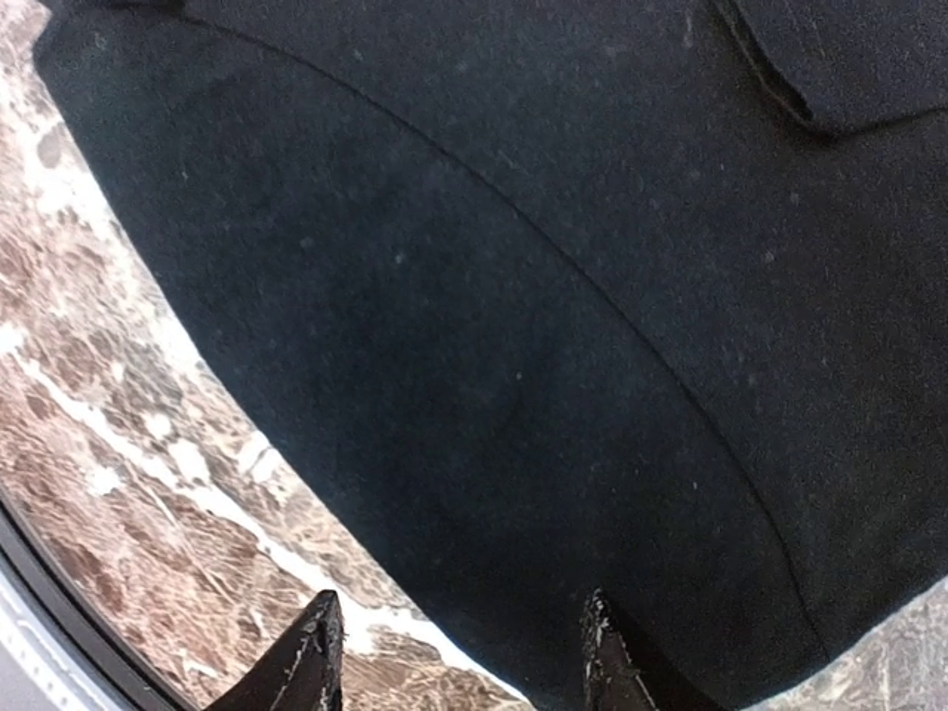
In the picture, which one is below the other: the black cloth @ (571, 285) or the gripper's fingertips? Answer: The gripper's fingertips appear below the black cloth @ (571, 285) in the picture.
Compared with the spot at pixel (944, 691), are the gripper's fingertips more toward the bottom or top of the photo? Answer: The gripper's fingertips are closer to the top edge than the spot at pixel (944, 691).
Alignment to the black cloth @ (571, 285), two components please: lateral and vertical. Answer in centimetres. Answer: You'd go 2.1 centimetres right and 5.8 centimetres up.
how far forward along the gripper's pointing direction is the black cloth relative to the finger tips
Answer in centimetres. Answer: That'd be 3.2 centimetres.
